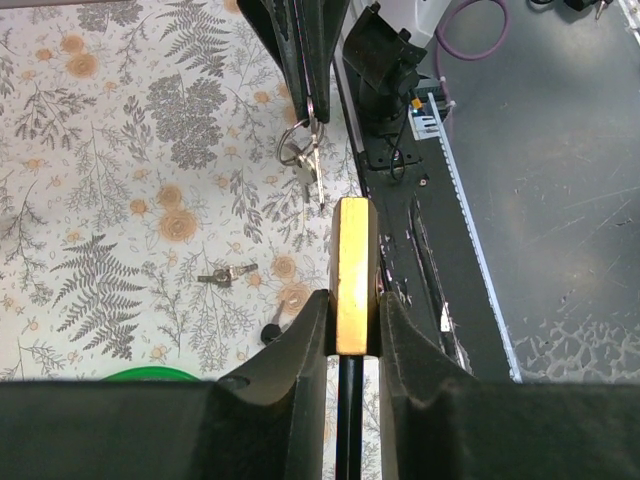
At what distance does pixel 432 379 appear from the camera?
0.07 m

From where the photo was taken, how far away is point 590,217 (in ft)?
1.82

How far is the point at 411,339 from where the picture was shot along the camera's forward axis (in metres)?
0.10

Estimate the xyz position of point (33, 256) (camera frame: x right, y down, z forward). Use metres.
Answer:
(-0.333, 0.020, 0.534)

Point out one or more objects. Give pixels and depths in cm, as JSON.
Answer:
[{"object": "padlock", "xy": [354, 275], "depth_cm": 11.8}]

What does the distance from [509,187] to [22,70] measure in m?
0.68

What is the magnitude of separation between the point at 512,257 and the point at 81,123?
59.0 cm

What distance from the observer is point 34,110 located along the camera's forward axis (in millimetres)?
600

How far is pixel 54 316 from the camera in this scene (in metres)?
0.51

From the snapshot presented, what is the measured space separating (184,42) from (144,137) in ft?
0.54

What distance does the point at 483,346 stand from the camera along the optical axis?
1.626 ft

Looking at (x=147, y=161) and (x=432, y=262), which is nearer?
(x=432, y=262)

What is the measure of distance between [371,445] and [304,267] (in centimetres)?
21.6

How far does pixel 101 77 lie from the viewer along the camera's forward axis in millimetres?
619

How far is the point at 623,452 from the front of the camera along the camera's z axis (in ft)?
0.09

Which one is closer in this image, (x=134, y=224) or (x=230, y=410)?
(x=230, y=410)

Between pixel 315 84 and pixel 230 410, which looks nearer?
pixel 230 410

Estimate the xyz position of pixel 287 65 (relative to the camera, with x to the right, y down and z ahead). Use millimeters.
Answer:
(-11, -61, 153)
